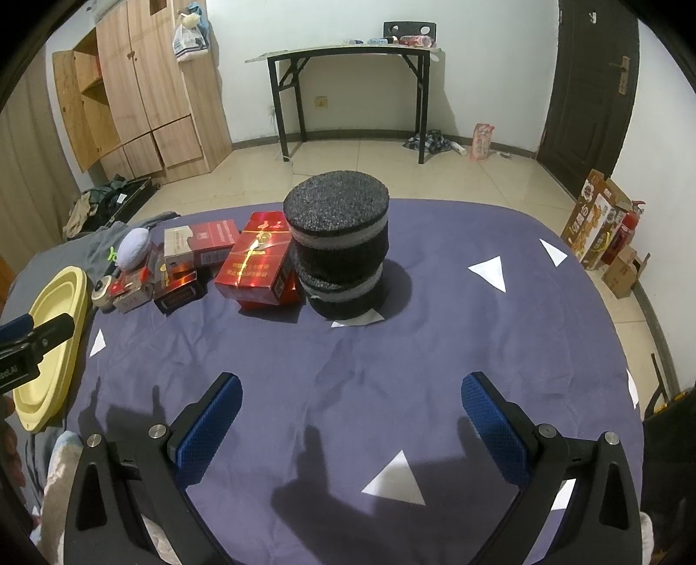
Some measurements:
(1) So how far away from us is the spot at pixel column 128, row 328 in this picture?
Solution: 266 mm from the camera.
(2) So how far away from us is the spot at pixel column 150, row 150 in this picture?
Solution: 1386 mm from the camera.
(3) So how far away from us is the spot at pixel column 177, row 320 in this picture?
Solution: 267 mm from the camera.
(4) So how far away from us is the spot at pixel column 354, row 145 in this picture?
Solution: 1709 mm from the camera.
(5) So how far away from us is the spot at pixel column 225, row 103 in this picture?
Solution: 1525 mm from the camera.
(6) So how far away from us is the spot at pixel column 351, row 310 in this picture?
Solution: 245 mm from the camera.
